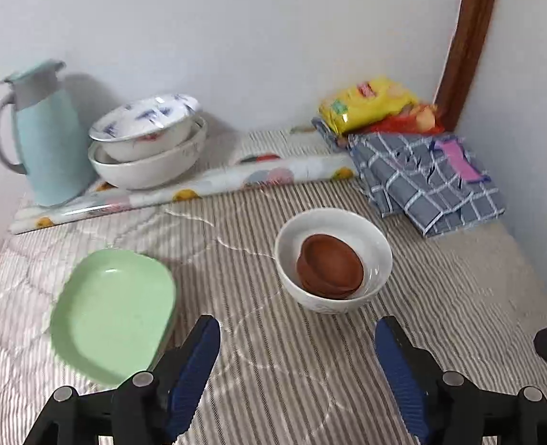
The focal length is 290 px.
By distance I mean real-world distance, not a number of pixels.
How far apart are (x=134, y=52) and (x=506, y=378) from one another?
73.4cm

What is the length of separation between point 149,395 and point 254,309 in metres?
0.25

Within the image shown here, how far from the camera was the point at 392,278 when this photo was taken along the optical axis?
1.117ft

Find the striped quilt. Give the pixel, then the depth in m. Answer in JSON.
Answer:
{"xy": [302, 392], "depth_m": 0.244}

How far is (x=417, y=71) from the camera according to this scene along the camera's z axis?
56.4cm

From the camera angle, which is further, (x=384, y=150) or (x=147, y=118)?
(x=147, y=118)

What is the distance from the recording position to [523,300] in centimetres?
31.4

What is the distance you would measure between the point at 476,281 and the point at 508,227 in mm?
305

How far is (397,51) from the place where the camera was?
1.712 ft

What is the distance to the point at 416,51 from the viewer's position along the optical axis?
0.53 meters

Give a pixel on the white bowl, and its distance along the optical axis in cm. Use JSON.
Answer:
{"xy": [372, 255], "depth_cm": 31.0}

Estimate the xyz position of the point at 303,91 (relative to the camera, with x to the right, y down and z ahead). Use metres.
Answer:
(0.057, -0.267, 0.554)

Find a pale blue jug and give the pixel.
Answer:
(47, 138)

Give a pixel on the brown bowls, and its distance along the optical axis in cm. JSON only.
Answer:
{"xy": [331, 267], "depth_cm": 29.5}

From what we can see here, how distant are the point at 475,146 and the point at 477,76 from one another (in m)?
0.18

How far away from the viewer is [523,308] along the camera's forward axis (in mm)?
304

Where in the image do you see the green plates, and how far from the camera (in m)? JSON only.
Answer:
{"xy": [111, 313], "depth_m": 0.276}

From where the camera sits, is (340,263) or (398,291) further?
(398,291)

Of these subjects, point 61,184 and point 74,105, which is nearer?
point 61,184

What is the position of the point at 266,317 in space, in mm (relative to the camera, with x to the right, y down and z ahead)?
(-9, 100, 301)

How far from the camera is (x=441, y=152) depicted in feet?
1.45

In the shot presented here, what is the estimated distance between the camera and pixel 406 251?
0.37m
